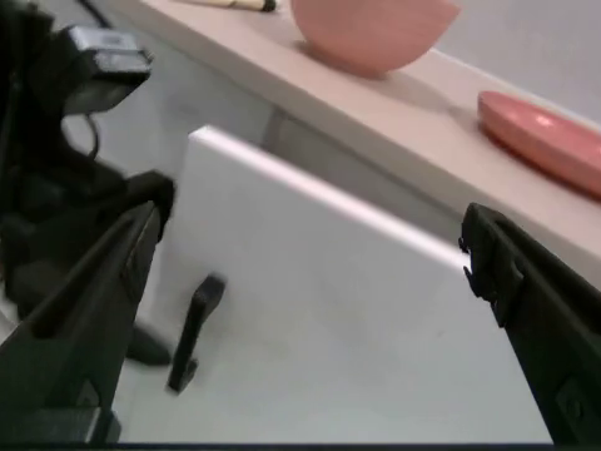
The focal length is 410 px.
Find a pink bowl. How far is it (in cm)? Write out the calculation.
Pixel: (367, 35)
Opposite edges: (306, 38), (438, 38)
Span in pixels = 438 - 306 = 132 px
True span ≈ 10.1 cm
Distance from the camera = focal length × true span / span in pixels = 410 × 10.1 / 132 = 31.4 cm
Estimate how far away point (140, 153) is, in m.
0.39
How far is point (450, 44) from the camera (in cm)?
71.0
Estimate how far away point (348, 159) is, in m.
0.24
